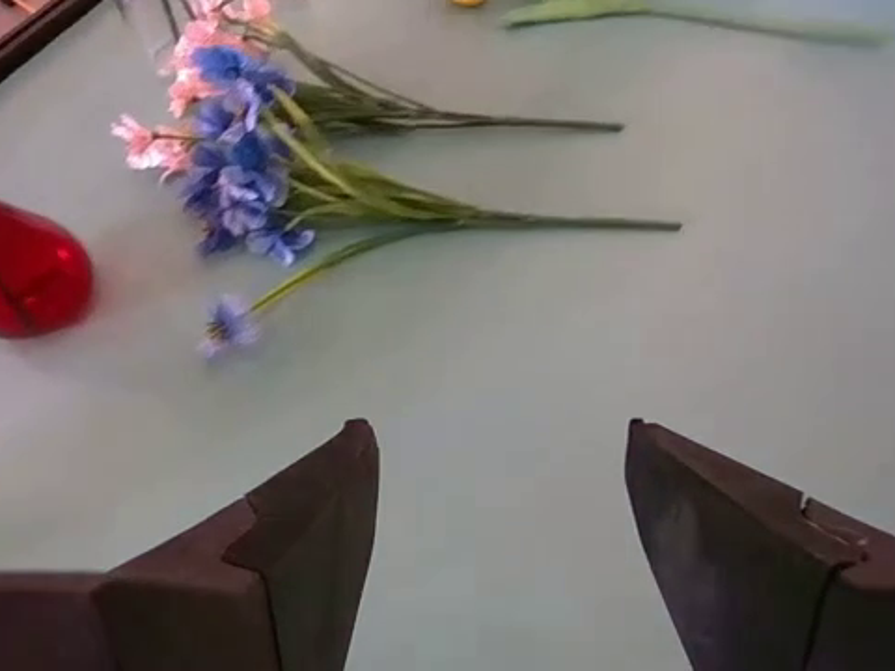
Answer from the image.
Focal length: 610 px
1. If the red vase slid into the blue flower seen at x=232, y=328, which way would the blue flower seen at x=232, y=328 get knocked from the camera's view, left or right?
right
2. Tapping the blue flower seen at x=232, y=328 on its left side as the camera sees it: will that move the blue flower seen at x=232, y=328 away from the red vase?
yes
